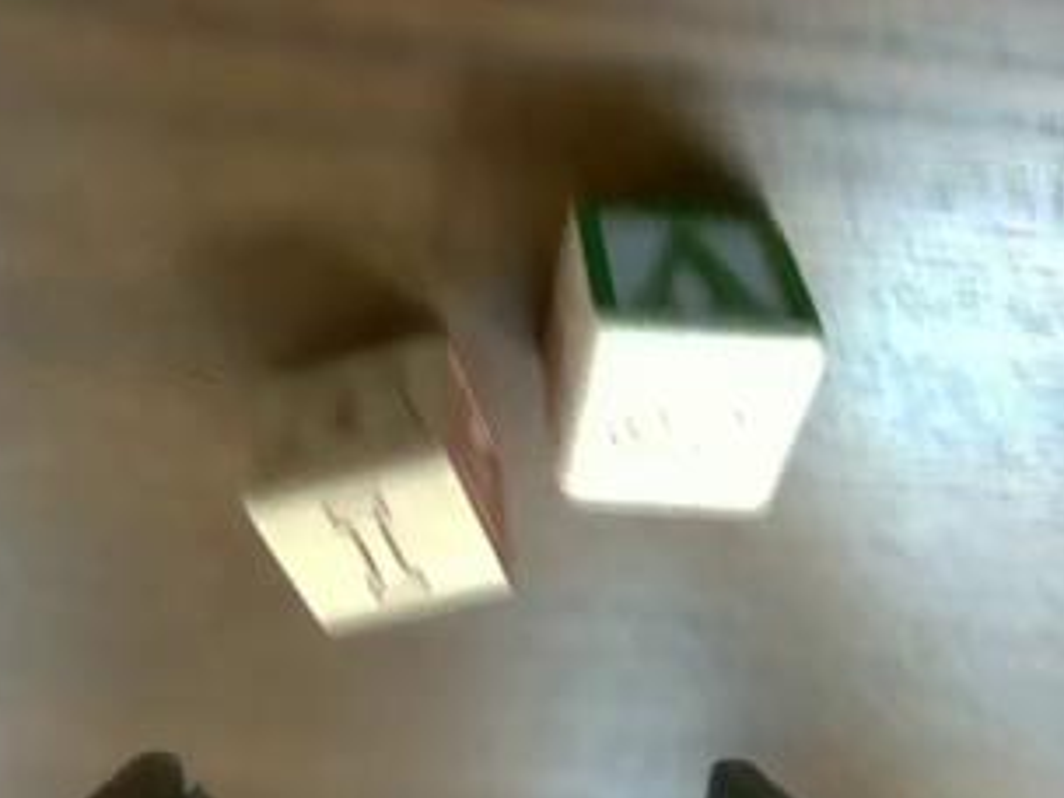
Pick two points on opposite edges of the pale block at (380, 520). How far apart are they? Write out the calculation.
Physical size ~ 4.1 cm
Opposite edges: (341, 360), (405, 618)
Apparent size = sqrt((405 - 341)**2 + (618 - 360)**2) = 266 px
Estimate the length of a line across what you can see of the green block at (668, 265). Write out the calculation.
Physical size ~ 2.9 cm
Opposite edges: (584, 263), (794, 269)
Apparent size = sqrt((794 - 584)**2 + (269 - 263)**2) = 210 px
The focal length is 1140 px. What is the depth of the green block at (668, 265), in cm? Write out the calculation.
Distance from the camera = focal length * physical size / apparent size = 1140 * 2.9 / 210 = 15.7 cm
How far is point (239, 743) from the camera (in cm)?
25.3
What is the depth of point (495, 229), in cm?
16.5
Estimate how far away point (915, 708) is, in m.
0.243
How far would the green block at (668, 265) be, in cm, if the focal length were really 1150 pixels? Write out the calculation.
Distance from the camera = focal length * physical size / apparent size = 1150 * 2.9 / 210 = 15.9 cm
